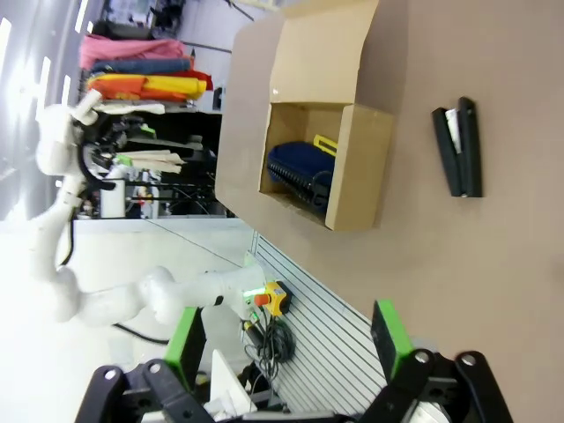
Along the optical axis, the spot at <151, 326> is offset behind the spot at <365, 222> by 137 cm.
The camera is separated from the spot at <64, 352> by 155 cm.
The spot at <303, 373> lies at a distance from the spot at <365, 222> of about 63 cm.
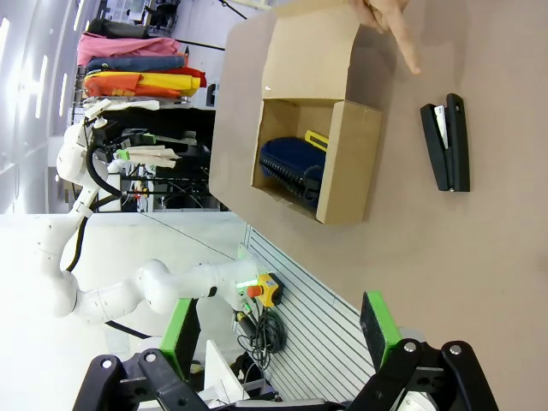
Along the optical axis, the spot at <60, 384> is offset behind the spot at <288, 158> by 95 cm.
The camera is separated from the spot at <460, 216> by 35 cm.
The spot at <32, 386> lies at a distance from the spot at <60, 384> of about 22 cm.
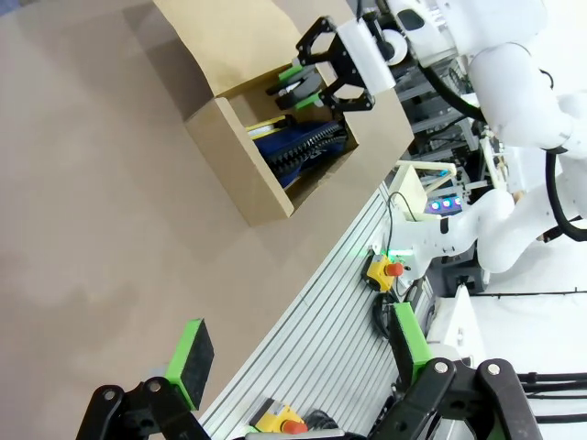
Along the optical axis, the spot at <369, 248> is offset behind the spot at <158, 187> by 54 cm.
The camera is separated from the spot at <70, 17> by 31 cm.
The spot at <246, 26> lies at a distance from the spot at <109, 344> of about 46 cm.
